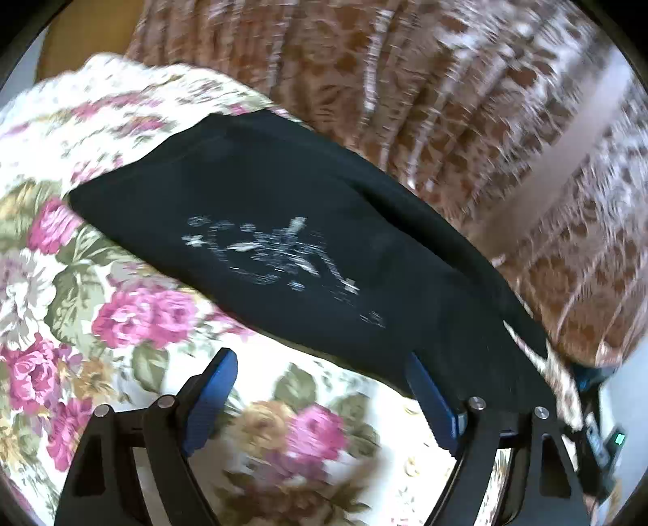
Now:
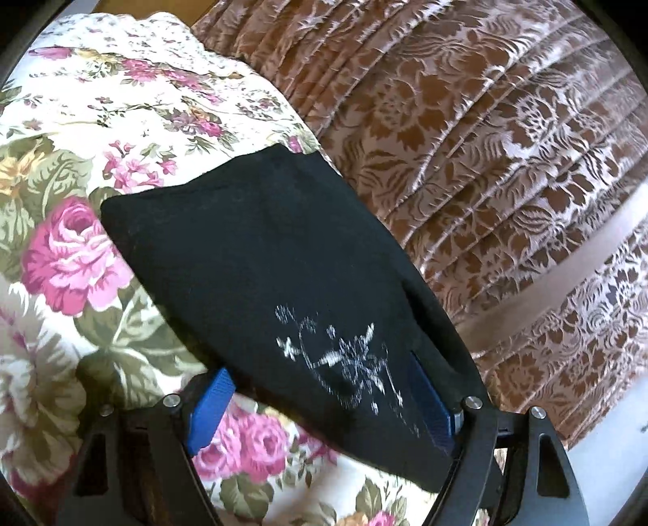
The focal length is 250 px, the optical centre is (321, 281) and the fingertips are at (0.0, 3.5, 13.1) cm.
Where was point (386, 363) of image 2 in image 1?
[321, 249]
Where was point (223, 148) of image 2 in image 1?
[163, 134]
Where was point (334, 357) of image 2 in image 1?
[247, 246]
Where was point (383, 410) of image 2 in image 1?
[313, 289]
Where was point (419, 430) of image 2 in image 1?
[382, 320]
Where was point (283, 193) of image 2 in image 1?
[212, 146]
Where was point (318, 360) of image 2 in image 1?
[225, 247]
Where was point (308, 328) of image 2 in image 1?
[223, 228]
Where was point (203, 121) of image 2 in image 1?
[145, 122]
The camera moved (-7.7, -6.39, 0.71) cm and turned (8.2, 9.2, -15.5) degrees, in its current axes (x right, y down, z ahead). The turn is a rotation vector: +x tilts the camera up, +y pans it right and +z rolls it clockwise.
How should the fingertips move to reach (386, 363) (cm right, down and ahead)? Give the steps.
Same point in image 1: (321, 249)
Lens distortion: small
With the camera's turn undone = (321, 249) rotated by (-8.2, -9.2, 15.5) degrees = (285, 280)
Disparity in x = 285 − 386 = -101 px
Pixels from centre = 285 − 321 = -36 px
Depth = (focal length × move right − pixels from centre × move ahead) / disparity = (250 × (-7.7) − (-36) × 0.71) / (-101) = (-1925 − (-25.56)) / (-101) = -1899.44 / (-101) = 18.8 cm
Right of the camera ≈ 5.2 cm
Down from the camera ≈ 6.5 cm
From the fingertips = (right, down, depth) − fingertips = (5.2, 6.5, 18.8) − (0.0, 3.5, 13.1) = (5.2, 3.0, 5.7) cm
Is that point where the fingertips would close? no
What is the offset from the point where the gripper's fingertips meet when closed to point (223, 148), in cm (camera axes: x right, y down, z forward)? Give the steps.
Same point in image 1: (163, 134)
Lens distortion: too large to triangulate
Depth by eye ≈ 20.4 cm
Right of the camera ≈ -9.5 cm
Down from the camera ≈ -13.0 cm
From the fingertips = (right, down, depth) − fingertips = (-9.5, -13.0, 20.4) − (0.0, 3.5, 13.1) = (-9.5, -16.5, 7.3) cm
Is that point where the fingertips would close? no
